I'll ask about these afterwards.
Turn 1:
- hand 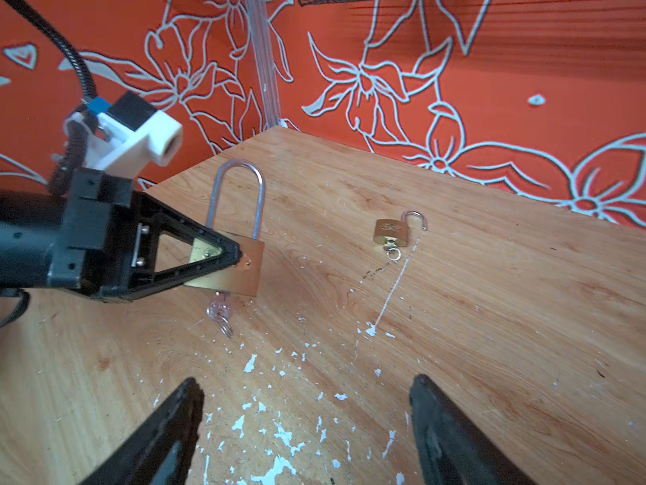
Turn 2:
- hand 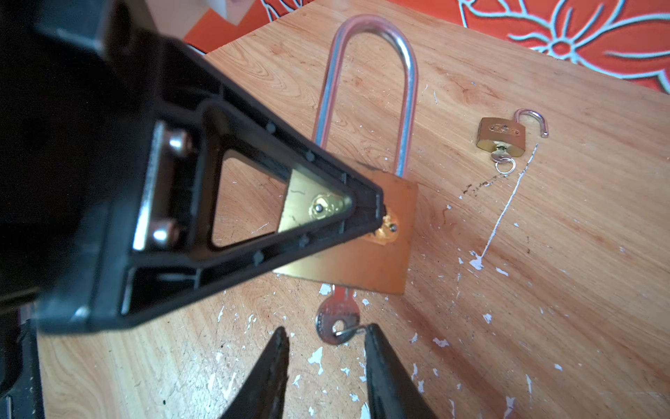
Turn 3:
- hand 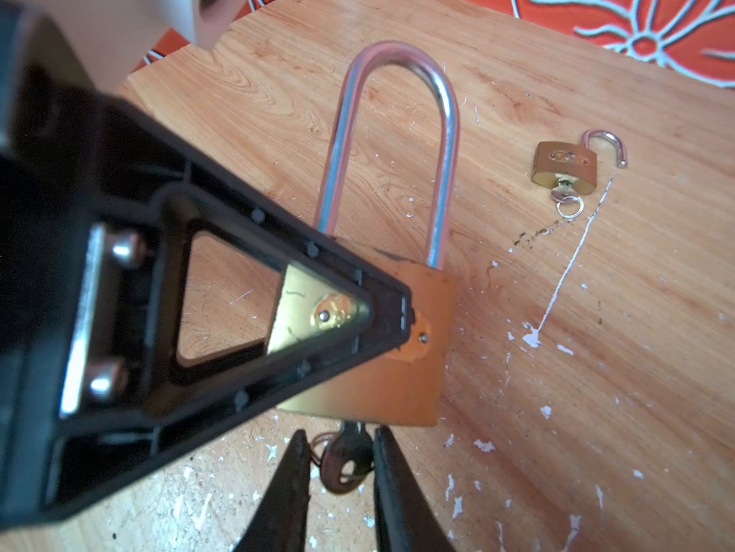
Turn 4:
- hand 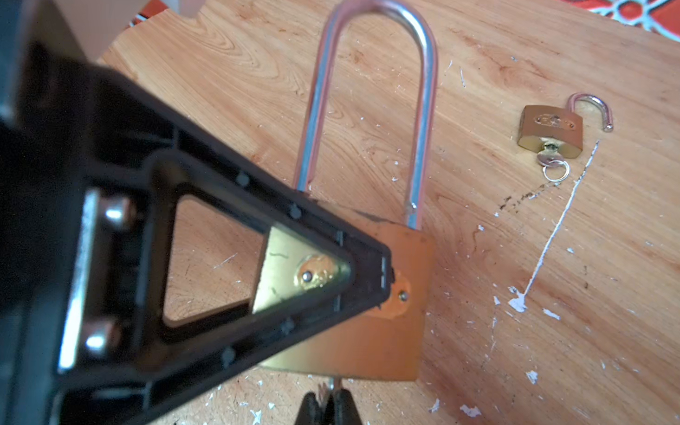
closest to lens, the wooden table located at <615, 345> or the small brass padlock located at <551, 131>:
The wooden table.
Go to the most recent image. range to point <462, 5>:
425 millimetres.
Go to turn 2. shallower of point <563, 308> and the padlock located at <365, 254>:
The padlock located at <365, 254>.
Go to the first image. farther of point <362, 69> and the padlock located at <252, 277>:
Point <362, 69>.
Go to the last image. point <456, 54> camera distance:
370 millimetres.
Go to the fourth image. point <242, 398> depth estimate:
192 millimetres.
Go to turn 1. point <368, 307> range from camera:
344 millimetres.
